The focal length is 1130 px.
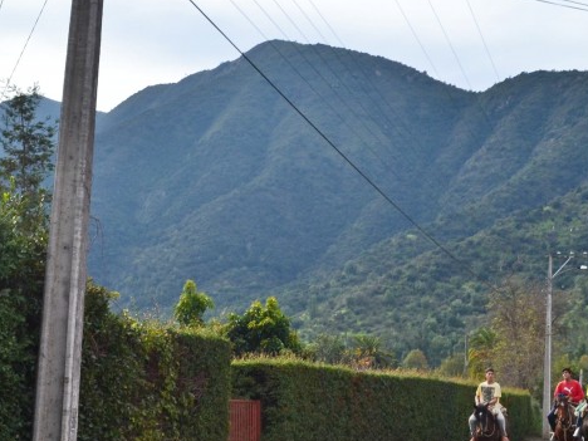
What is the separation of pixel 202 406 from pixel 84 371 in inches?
144

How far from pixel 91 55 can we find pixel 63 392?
10.5 ft

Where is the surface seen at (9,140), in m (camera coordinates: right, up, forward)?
(-7.27, 2.04, 29.15)

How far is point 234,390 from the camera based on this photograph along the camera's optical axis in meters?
17.9

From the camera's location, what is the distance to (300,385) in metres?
19.2

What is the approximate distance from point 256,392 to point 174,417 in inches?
192

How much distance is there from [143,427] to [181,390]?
1.46 m

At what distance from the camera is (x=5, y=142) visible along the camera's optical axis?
28882mm

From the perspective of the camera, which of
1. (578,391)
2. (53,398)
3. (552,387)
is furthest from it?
(552,387)

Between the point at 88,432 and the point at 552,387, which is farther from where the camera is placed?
the point at 552,387

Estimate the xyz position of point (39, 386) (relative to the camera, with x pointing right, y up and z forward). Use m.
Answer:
(-2.28, -1.49, 10.09)

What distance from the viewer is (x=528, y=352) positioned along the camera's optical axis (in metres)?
77.7

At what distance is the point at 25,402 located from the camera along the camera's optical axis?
10110 mm

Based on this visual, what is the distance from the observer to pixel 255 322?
41147 millimetres

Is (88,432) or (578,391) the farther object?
(578,391)

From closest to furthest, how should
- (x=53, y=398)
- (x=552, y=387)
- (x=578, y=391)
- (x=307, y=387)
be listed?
(x=53, y=398), (x=307, y=387), (x=578, y=391), (x=552, y=387)

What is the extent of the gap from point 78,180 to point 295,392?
9016mm

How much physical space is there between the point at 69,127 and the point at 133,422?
3.27 meters

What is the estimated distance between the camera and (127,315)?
12058 mm

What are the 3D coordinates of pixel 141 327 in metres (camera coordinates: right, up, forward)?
(-1.68, -1.18, 12.42)

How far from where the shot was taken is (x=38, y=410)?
10.1m

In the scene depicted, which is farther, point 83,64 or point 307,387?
point 307,387

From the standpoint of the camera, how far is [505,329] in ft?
258
